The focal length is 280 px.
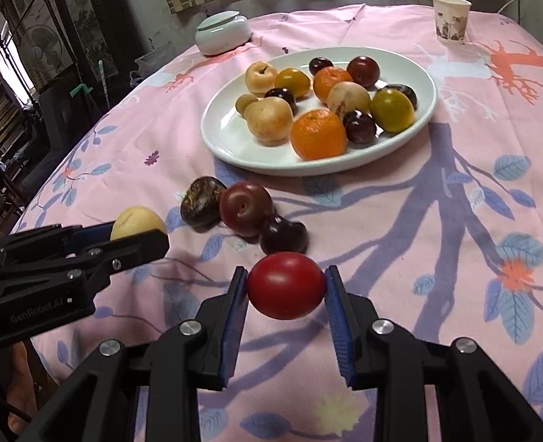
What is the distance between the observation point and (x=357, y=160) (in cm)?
19.5

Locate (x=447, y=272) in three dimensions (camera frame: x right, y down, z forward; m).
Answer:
(0.109, 0.034, 0.149)

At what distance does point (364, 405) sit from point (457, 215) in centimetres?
13.9

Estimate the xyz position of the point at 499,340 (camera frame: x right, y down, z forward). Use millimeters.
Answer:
(127, 71, 109)

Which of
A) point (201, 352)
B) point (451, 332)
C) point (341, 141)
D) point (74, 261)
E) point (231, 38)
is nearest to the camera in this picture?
point (201, 352)

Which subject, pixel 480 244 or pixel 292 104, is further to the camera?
pixel 292 104

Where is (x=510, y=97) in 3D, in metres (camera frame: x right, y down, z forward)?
(0.279, -0.140, 0.216)

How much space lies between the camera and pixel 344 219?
0.654 ft

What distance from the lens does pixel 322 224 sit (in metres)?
0.20

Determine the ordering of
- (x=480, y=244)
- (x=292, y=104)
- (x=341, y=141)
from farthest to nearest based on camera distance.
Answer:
(x=292, y=104) → (x=341, y=141) → (x=480, y=244)

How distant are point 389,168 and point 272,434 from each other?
0.21 meters

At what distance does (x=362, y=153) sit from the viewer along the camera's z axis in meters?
0.19

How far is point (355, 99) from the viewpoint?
23.2 centimetres

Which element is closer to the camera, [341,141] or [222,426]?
[222,426]

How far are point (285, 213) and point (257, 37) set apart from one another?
0.53 metres

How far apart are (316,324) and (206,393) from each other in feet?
0.26

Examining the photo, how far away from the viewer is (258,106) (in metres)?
0.26

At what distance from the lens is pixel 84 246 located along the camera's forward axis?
15.9 centimetres

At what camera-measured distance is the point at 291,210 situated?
0.22 meters

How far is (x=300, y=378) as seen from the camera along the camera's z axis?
139 mm

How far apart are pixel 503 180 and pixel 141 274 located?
311mm

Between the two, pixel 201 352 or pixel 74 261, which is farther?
pixel 74 261

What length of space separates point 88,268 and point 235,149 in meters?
0.20
